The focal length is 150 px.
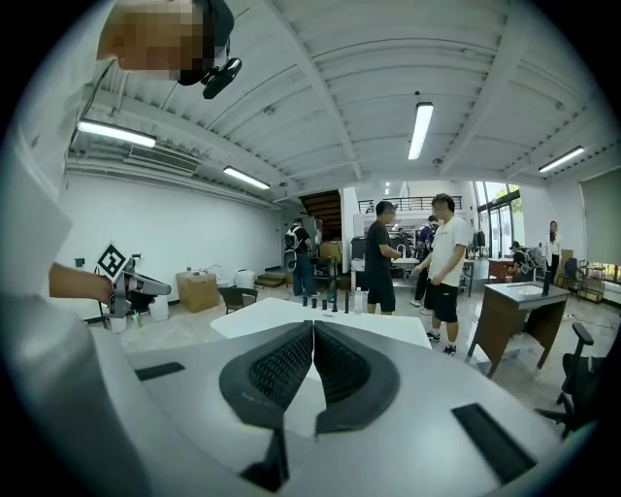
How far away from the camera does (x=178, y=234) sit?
8.134 feet

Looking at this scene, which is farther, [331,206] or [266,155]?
[331,206]

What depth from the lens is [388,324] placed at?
0.945m

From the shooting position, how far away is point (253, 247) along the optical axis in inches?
177.90

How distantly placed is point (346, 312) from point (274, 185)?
3.529 meters

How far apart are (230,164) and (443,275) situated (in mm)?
3856

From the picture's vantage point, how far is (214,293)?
2.576 meters

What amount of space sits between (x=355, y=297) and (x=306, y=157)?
2784 millimetres

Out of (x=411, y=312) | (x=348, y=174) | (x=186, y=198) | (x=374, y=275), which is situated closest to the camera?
(x=374, y=275)

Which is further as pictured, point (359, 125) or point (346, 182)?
point (346, 182)

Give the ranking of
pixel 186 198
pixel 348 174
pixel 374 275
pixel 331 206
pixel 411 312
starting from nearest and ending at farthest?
pixel 374 275, pixel 411 312, pixel 186 198, pixel 348 174, pixel 331 206

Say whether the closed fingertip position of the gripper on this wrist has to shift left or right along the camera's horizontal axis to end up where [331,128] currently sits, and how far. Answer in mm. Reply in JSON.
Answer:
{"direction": "right", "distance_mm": 299}

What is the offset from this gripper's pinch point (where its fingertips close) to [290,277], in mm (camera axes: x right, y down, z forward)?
(-666, 816, 4309)

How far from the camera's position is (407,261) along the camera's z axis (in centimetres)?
294.9

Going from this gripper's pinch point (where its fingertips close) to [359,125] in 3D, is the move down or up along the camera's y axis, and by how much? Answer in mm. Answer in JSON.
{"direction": "up", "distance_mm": 1948}

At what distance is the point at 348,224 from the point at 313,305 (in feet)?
10.884

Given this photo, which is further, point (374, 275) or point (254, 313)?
point (374, 275)

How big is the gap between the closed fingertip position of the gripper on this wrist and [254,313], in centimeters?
133.6

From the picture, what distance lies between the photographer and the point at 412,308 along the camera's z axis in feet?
7.529

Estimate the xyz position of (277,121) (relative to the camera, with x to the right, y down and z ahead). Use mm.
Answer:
(-501, -1845, 1706)

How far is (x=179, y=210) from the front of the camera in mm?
2487

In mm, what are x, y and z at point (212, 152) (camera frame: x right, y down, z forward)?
(-1816, -1753, 2088)

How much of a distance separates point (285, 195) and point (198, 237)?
271.4cm

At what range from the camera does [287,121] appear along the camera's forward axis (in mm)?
1730

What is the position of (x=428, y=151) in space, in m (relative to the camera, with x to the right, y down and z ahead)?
(2.360, -1.978, 2.195)

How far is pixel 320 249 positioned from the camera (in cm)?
394.7

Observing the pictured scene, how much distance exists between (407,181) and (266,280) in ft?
15.485
